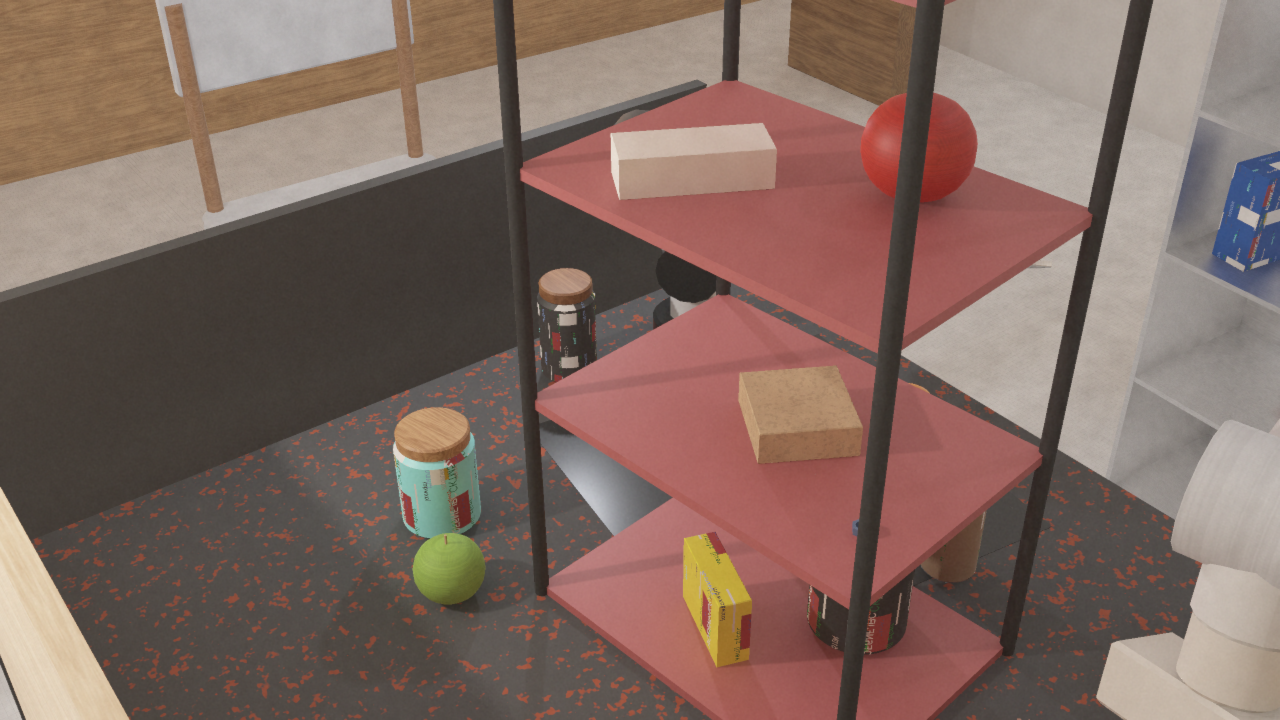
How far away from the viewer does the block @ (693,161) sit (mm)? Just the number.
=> 945
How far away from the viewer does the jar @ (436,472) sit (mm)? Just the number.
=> 1255
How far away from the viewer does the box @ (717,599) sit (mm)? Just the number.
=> 1120
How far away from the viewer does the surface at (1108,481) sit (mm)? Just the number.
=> 1376
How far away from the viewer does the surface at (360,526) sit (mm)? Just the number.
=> 1326
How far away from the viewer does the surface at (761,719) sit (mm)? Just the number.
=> 1106
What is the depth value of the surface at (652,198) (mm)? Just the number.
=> 956
